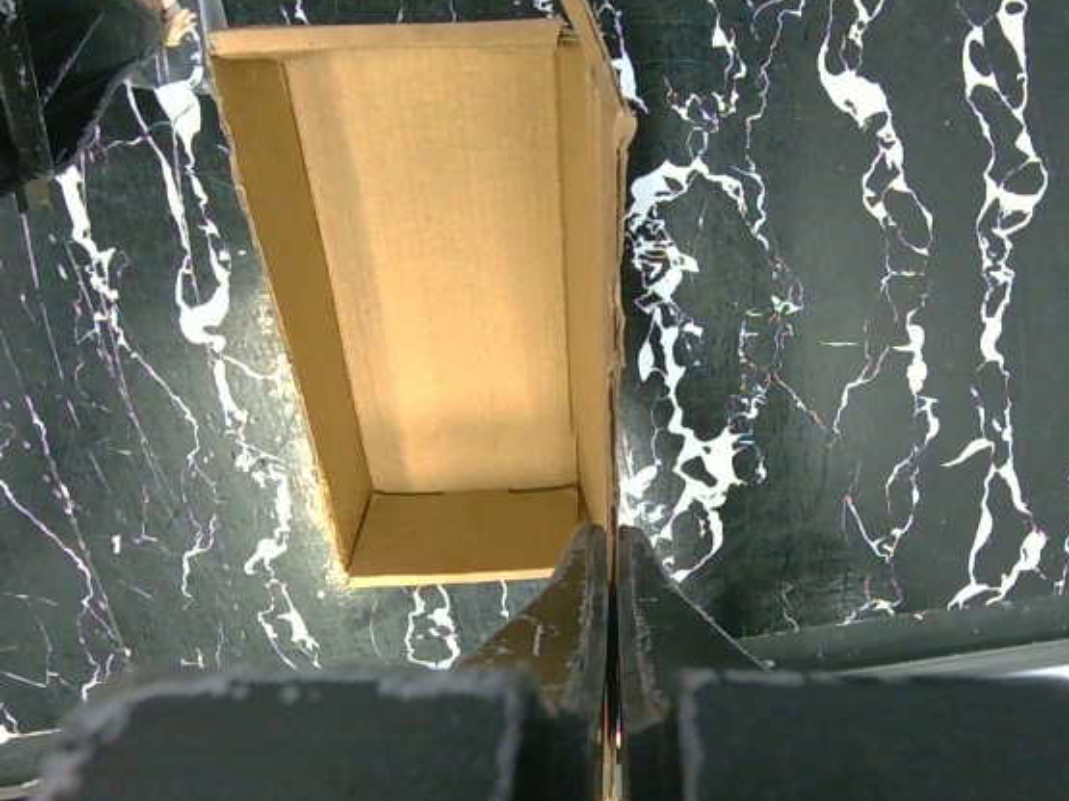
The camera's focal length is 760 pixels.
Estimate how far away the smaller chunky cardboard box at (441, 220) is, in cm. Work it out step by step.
Actual size ≈ 18.4 cm
Edges: (412, 26), (496, 578)
Apparent size = √((496 - 412)² + (578 - 26)²) = 558 px
Depth = focal length × actual size / apparent size = 760 × 18.4 / 558 = 25.1 cm
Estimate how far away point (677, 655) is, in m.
0.08
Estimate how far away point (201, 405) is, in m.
0.30
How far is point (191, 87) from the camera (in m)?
0.26
